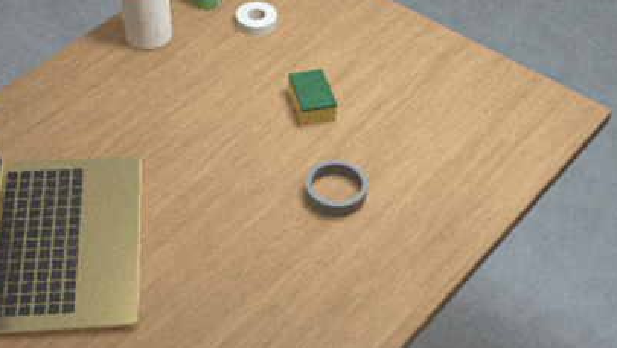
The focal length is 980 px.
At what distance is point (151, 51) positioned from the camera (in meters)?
1.667

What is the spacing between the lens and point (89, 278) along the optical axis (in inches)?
51.94

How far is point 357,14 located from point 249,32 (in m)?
0.199

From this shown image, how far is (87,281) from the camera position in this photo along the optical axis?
4.317ft

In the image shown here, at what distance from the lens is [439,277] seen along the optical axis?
1.358 m

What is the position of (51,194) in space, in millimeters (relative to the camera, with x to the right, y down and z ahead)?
(-375, 30, 1420)

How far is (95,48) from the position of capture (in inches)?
65.65

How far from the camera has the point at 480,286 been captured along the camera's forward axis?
96.78 inches

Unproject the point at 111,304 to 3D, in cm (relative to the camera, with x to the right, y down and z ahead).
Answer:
(-26.3, 17.4, 129.1)

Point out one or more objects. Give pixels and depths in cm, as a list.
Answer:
- sponge (313, 96): 154.8 cm

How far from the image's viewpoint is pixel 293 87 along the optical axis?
1.567 meters

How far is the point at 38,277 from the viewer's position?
1317mm
